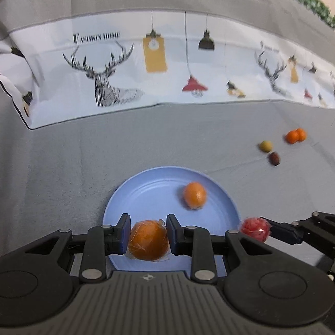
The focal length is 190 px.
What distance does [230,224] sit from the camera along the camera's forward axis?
26.9 cm

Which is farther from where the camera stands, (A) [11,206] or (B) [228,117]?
(B) [228,117]

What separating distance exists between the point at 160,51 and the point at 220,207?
1.432 feet

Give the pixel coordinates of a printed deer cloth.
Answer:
(129, 69)

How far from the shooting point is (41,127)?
1.189 feet

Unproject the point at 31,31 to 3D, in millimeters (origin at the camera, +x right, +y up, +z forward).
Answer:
(-328, 351, 296)

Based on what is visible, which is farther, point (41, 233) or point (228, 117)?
point (228, 117)

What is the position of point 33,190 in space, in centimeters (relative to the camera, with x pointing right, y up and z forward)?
(-22.8, -3.9, 26.8)

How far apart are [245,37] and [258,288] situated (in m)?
0.70

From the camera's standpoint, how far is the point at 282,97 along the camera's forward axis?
23.09 inches

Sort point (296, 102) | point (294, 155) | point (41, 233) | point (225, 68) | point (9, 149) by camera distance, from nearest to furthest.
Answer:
point (41, 233)
point (9, 149)
point (294, 155)
point (225, 68)
point (296, 102)

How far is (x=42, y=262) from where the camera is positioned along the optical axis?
0.184ft

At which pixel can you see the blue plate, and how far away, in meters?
(145, 196), 0.288 meters

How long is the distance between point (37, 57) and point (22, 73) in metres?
0.06

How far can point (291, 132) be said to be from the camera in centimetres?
43.6

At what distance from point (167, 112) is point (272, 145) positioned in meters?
0.27

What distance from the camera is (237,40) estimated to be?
1.648 ft

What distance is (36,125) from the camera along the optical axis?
1.187ft

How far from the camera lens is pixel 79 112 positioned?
0.41m
